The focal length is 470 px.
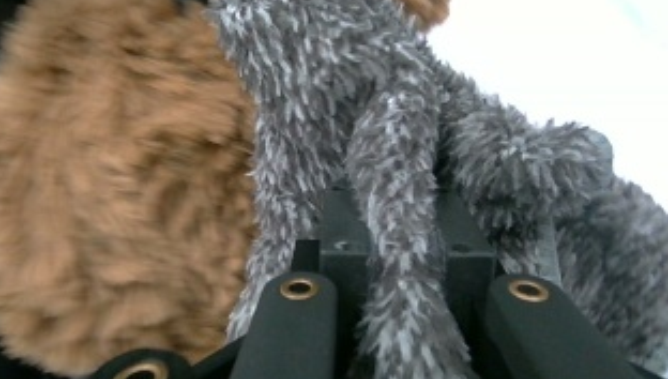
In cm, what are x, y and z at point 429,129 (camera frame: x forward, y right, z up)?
(9.0, 1.8, 1.2)

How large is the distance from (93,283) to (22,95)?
69 mm

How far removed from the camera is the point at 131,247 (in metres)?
0.099

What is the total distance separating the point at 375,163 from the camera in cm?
8.4

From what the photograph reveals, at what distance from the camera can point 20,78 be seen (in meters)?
0.134

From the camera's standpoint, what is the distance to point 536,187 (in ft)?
0.286

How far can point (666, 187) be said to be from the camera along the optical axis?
187 mm

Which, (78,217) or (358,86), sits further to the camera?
(78,217)

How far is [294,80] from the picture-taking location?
9.4 cm

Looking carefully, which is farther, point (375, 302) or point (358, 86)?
point (358, 86)

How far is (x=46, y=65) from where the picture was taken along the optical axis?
0.134 meters

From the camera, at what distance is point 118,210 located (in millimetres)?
117

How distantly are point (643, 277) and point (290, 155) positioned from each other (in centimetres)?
7.5

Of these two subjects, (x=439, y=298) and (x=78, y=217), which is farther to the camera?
(x=78, y=217)

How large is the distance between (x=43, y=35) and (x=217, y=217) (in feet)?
0.267

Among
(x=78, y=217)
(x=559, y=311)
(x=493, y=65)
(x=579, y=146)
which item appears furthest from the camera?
(x=493, y=65)

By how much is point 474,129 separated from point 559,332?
0.046m

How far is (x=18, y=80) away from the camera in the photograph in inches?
5.25

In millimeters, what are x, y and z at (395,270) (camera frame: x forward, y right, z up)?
(72, 9, -12)

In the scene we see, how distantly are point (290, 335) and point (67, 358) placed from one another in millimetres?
65

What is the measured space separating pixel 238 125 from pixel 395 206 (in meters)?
0.050

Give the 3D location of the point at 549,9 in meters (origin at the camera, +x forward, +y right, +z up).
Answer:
(0.253, 0.119, 0.100)

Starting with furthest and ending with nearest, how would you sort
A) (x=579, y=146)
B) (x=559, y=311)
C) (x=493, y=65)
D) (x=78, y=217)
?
(x=493, y=65), (x=78, y=217), (x=579, y=146), (x=559, y=311)
